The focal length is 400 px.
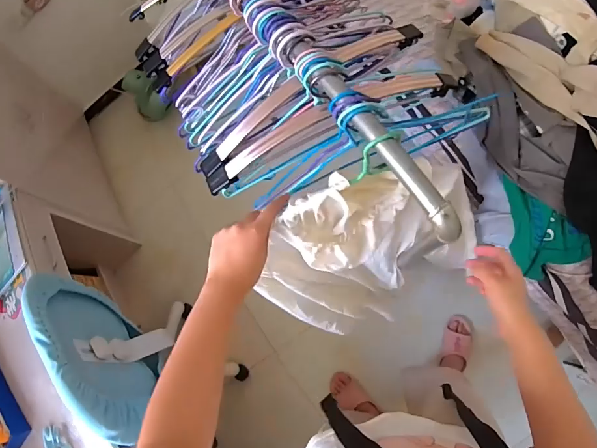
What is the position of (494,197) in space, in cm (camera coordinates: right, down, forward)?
(45.8, -7.2, 86.4)

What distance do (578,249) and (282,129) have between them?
686 mm

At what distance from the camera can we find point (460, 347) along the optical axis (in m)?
1.17

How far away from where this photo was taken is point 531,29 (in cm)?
67.9

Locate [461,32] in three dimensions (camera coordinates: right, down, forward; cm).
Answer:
(34.4, -44.4, 77.7)

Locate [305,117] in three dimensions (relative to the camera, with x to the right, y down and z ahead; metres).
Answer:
(0.007, -0.144, 0.531)

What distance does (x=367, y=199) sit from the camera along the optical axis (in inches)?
21.80

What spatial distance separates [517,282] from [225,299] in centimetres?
34.6

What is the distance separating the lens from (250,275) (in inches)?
19.33

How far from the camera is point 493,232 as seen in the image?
2.978 feet

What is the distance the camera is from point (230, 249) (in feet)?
1.61

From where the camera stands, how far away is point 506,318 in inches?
15.82

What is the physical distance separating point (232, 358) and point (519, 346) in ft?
3.35

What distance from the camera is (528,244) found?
2.674 feet

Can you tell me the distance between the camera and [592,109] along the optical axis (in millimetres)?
628
